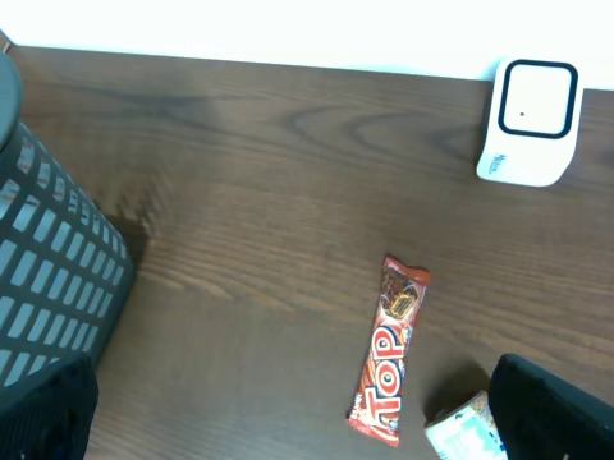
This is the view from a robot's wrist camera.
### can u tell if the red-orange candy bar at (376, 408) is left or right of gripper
Right, that's it.

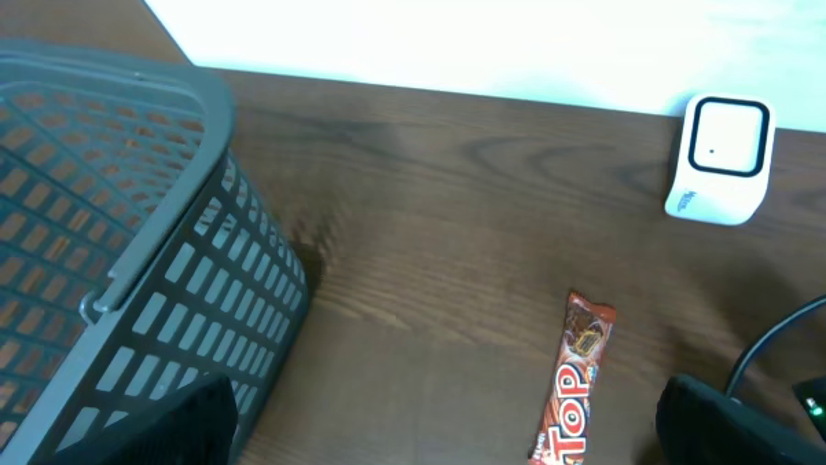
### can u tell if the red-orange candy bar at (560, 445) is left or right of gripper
Right, that's it.

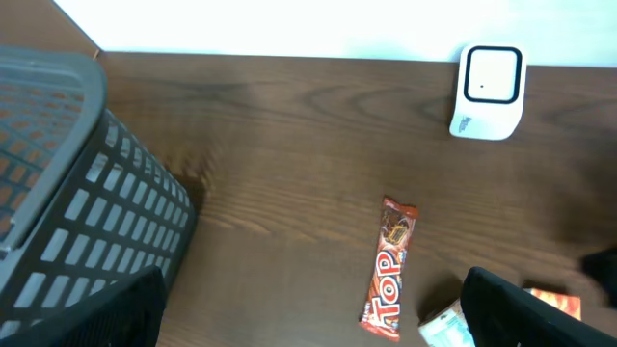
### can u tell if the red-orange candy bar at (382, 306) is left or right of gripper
Right, that's it.

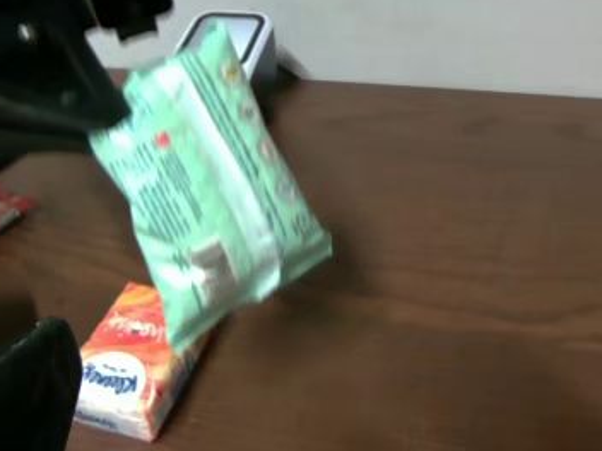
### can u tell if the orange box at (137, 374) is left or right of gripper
Left, that's it.

